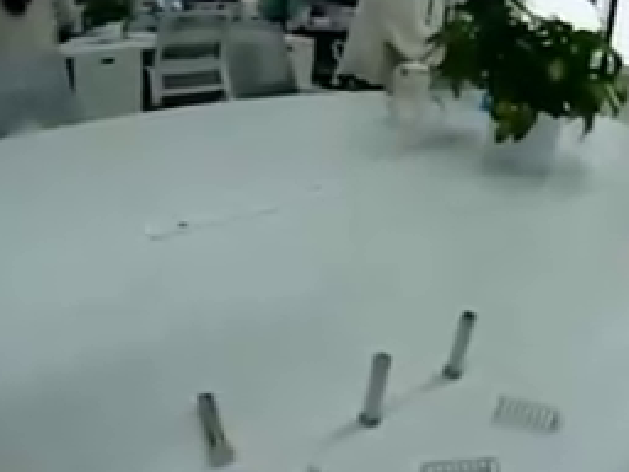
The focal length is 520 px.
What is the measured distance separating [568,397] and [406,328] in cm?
15.8

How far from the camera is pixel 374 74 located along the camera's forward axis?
1672mm

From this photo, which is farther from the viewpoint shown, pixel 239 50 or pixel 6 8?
pixel 239 50

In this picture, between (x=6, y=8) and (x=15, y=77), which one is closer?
(x=15, y=77)

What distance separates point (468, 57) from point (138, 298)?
0.731 m

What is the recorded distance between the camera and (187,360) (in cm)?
40.0

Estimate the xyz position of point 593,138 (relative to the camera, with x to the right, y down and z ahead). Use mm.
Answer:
(826, -309, 1383)

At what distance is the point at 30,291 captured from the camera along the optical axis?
469mm

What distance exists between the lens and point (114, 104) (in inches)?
112.09

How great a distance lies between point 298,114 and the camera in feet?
3.894

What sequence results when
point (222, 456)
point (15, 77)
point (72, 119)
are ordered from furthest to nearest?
point (72, 119) > point (15, 77) > point (222, 456)

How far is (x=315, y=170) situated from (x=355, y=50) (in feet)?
3.502

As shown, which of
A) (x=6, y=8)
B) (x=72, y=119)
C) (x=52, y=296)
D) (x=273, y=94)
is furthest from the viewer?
(x=273, y=94)

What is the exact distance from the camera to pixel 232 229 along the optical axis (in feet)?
2.017

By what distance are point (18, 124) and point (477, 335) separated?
1205 millimetres

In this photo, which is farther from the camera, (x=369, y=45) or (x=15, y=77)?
(x=369, y=45)

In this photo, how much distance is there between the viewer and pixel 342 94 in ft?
4.807

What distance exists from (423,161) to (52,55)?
1.045 meters

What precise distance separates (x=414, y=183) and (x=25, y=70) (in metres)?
1.059

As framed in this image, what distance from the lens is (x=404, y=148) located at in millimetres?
995

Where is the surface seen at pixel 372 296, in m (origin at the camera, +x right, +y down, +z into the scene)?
(0.056, 0.059, 0.505)

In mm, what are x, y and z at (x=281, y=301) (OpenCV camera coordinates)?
(-32, 61, 487)

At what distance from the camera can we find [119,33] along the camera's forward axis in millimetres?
3336
